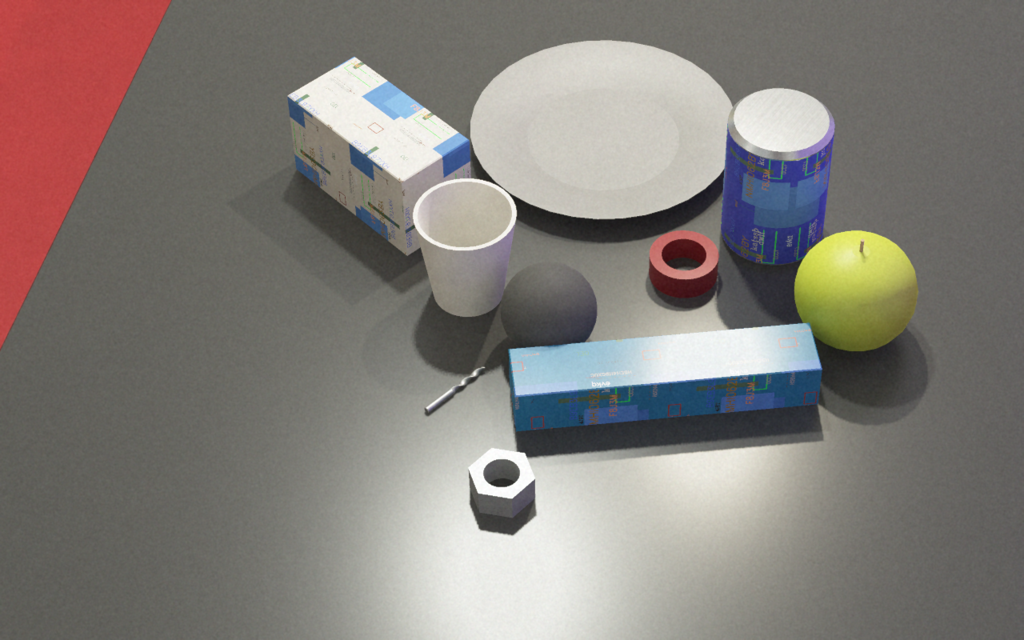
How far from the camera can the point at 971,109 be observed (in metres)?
1.71

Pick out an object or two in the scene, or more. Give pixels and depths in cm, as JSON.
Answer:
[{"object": "cup", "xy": [466, 226], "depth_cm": 157.6}]

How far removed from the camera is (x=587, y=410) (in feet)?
4.87

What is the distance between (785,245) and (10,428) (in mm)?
553

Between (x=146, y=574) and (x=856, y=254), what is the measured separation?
514 mm

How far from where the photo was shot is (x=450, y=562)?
4.662 feet

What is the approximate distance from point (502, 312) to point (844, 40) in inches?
16.86

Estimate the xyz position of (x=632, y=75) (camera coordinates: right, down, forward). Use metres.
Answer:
(0.094, -0.190, 1.730)

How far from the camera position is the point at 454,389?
1.52 m

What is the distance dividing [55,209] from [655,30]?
3.791ft

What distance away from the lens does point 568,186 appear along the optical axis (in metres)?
1.65

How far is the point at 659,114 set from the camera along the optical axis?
1.71 metres

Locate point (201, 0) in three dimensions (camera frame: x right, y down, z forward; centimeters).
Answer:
(-25.4, -26.1, 182.0)

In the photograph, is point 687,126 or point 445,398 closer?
point 445,398

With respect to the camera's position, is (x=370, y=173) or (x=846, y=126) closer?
(x=370, y=173)

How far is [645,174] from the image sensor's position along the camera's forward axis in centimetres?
166.0

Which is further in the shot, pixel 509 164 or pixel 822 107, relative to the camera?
pixel 509 164

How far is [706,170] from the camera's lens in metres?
1.65
